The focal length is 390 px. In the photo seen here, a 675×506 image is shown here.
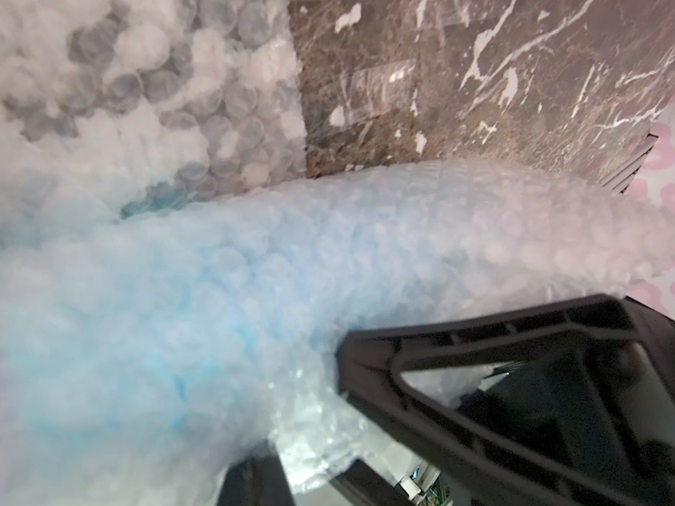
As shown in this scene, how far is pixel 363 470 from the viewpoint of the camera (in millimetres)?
116

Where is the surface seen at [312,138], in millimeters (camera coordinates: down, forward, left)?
(-38, 136, 10)

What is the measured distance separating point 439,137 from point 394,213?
92 millimetres

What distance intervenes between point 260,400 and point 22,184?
70mm

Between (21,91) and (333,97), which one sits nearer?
(21,91)

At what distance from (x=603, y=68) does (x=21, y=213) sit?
0.361 metres

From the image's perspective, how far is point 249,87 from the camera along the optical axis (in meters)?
0.107

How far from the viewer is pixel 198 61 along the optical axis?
0.300 feet

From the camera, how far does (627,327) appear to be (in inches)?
4.55

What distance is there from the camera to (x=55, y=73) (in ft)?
0.229

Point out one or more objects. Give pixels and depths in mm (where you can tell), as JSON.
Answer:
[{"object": "bench", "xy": [522, 42], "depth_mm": 209}, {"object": "blue bottle", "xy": [166, 314]}]

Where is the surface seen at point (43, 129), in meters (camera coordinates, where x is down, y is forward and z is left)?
(-0.025, 0.073, 0.064)

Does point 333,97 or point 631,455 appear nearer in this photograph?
point 631,455

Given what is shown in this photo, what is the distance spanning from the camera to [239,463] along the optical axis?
83 millimetres

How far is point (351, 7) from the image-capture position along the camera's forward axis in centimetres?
11.9

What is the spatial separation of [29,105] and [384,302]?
0.314 feet

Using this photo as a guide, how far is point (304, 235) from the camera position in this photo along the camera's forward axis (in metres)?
0.106

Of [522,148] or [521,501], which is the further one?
[522,148]
